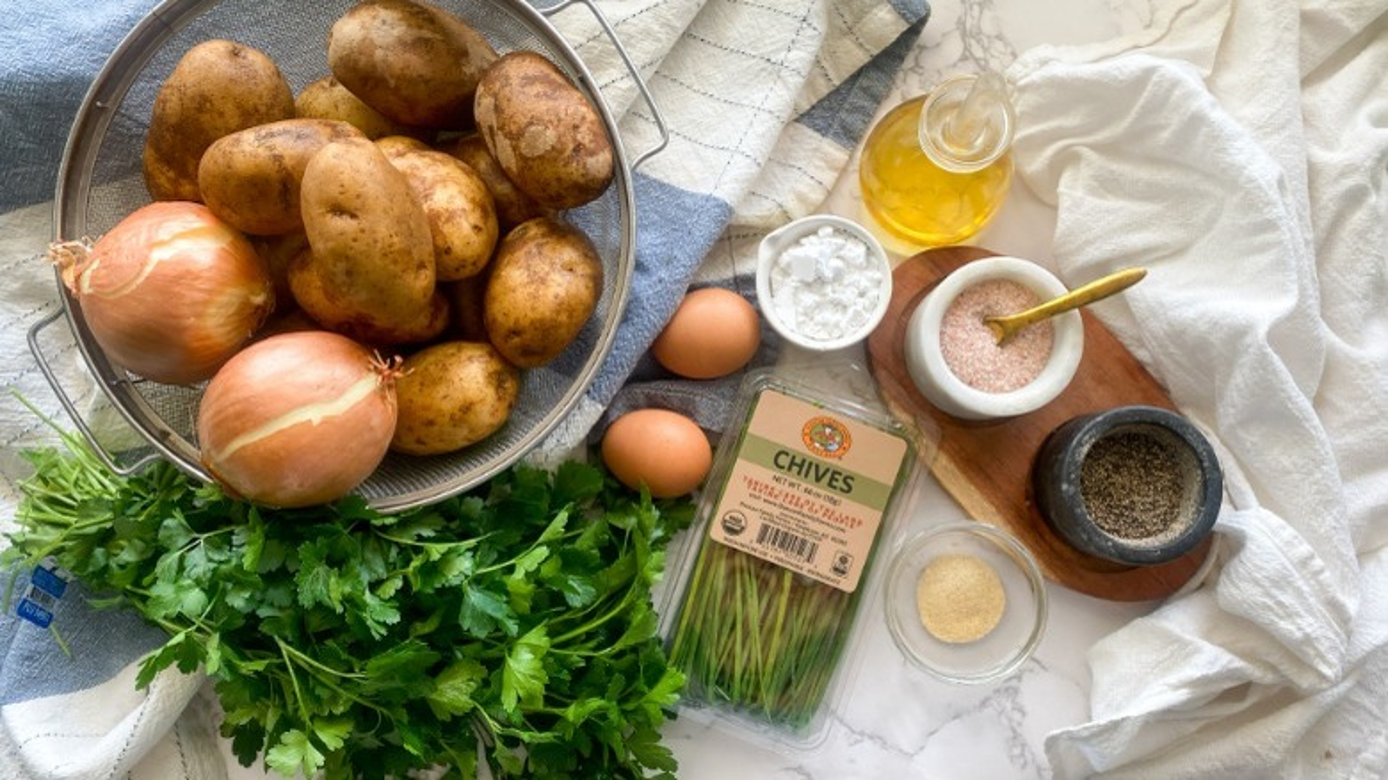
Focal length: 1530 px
real length of the plastic clamshell container in inches? 7.4
Nearer to camera: the white ceramic bowl at (967, 394), or the potato at (365, 248)? potato
Does the white ceramic bowl at (967, 394) fit in 8.2 in of space side to side? True or false? true
What is the real-world size of the potato at (365, 248) at its longest in inches? 3.6
More than 8 in wide: is that true of the black stone mortar? True or false? false
